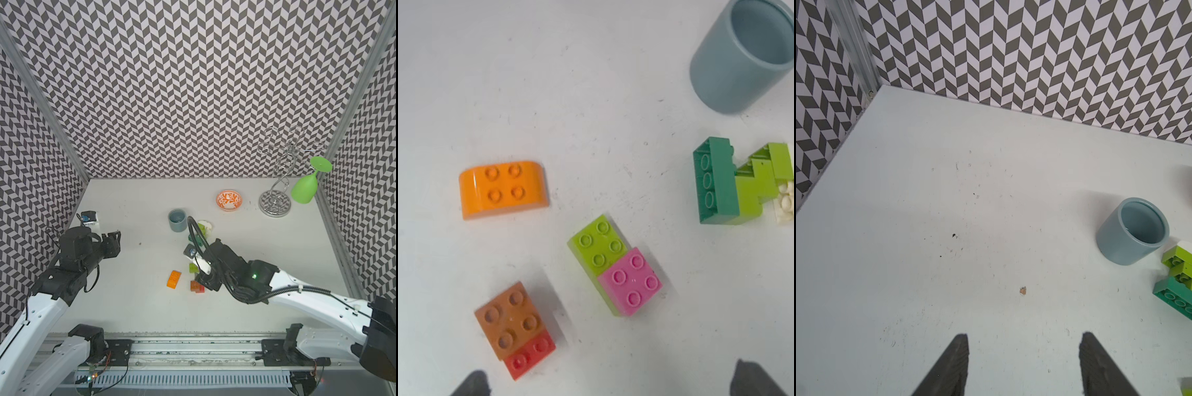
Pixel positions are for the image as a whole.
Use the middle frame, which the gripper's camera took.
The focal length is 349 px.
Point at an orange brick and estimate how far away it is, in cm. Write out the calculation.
Position in the image: (502, 188)
Opposite edges: (460, 195), (545, 180)
Size in pixels = √((545 − 460)² + (195 − 180)²) = 86 px
Real size ≈ 6.2 cm
Distance from the camera = focal length × real size / size in pixels = 349 × 6.2 / 86 = 25.2 cm
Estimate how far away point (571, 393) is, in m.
0.240
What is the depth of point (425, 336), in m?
0.230
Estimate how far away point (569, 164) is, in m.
0.290
